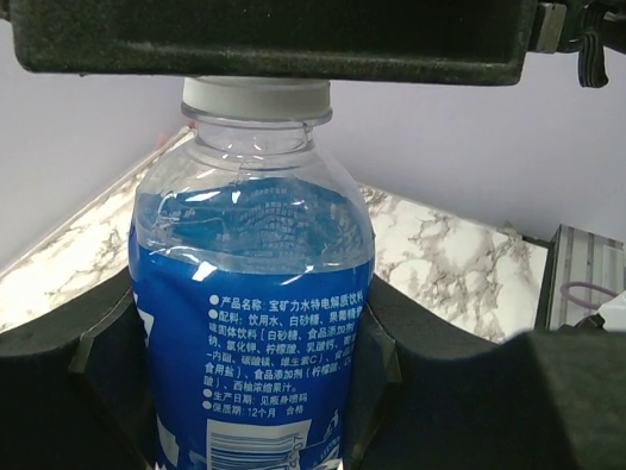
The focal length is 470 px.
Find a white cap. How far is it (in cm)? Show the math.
Position in the image: (226, 98)
Edge pixels: (183, 97), (329, 101)
Apparent size = √((329 - 183)² + (101 - 97)²) = 146 px
True size ≈ 3.0 cm
Distance = focal length × true size / apparent size = 470 × 3.0 / 146 = 9.7 cm
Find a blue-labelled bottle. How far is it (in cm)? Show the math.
Position in the image: (252, 235)
Edge pixels: (131, 273), (371, 273)
Apparent size = 371 - 131 = 240 px
True size ≈ 4.9 cm
Distance = focal length × true size / apparent size = 470 × 4.9 / 240 = 9.6 cm
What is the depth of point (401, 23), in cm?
7.8
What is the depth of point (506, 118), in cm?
71.4
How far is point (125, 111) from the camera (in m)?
0.850
